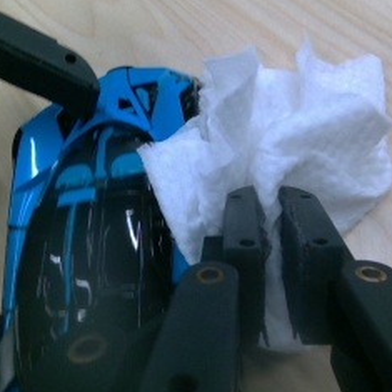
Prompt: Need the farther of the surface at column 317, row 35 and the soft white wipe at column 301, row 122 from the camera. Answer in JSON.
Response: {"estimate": "surface at column 317, row 35"}

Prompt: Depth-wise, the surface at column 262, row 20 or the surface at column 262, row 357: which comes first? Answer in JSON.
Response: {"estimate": "surface at column 262, row 357"}

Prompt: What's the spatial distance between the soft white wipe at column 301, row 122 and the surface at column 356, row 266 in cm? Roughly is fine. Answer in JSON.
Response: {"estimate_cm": 4}

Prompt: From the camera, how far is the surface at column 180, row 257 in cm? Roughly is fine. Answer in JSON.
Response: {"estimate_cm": 9}

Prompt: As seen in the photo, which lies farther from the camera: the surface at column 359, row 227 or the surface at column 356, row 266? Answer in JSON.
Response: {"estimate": "surface at column 359, row 227"}

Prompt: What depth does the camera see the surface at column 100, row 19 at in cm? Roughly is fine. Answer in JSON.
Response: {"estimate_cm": 18}

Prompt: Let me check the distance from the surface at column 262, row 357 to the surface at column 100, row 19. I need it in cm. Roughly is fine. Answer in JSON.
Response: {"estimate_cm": 17}

